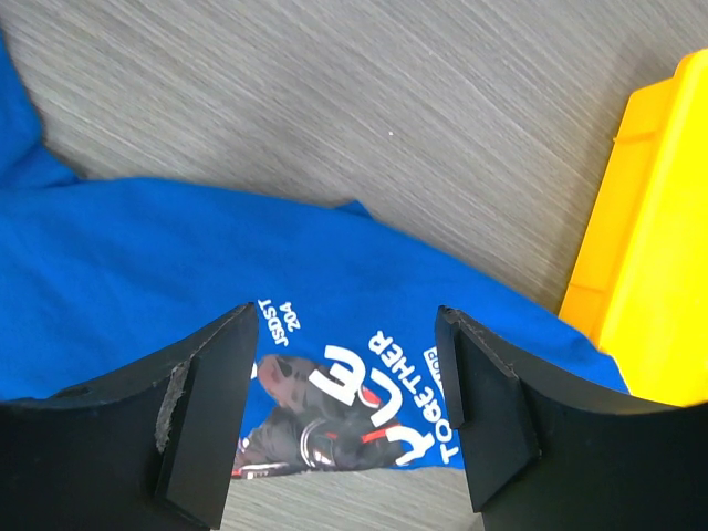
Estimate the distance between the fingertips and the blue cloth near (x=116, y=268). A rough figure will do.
15 centimeters

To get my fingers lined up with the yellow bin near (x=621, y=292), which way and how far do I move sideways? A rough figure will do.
right by 19 centimeters

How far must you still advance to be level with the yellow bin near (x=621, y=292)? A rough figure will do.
10 centimeters

